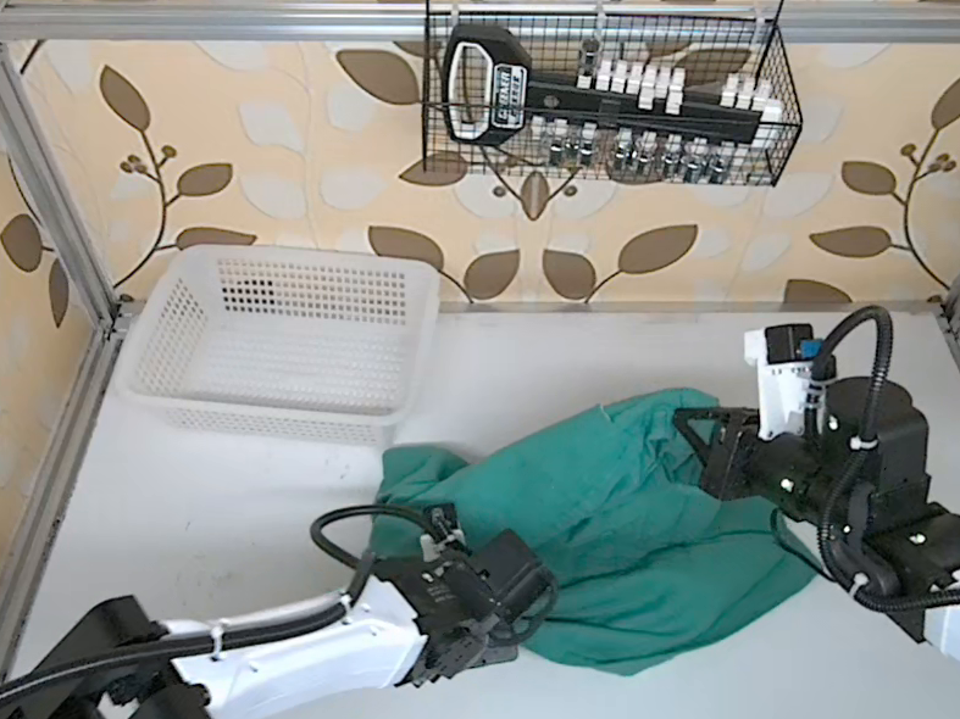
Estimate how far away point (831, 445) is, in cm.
63.7
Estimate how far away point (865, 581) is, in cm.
61.0
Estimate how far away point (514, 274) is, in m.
1.229
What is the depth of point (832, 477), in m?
0.643
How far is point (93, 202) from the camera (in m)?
1.141
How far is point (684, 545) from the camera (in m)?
0.961
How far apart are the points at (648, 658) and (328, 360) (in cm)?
54.7
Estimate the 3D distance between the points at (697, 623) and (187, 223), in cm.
78.9
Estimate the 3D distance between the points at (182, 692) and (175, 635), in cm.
3.9
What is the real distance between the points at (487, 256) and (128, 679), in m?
0.810
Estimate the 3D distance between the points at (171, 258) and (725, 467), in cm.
78.2
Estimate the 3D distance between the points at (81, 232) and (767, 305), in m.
0.920
